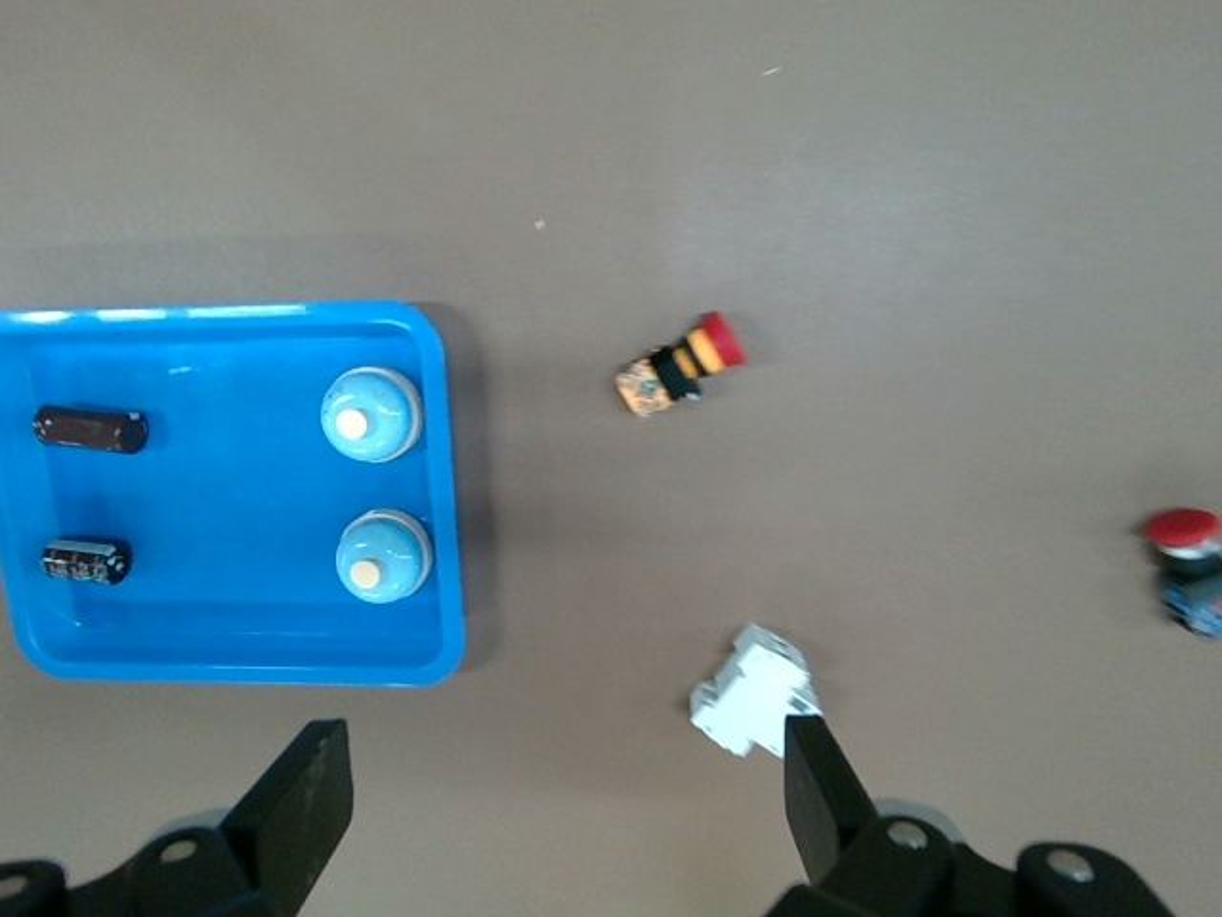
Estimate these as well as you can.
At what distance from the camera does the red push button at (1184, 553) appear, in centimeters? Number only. 45.6
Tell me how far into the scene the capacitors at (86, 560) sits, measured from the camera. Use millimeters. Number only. 510
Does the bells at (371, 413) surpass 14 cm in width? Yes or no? no
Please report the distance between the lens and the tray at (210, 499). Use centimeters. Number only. 52.7
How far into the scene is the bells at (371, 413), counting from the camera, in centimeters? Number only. 46.1
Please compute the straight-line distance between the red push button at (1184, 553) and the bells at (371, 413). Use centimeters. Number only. 51.4
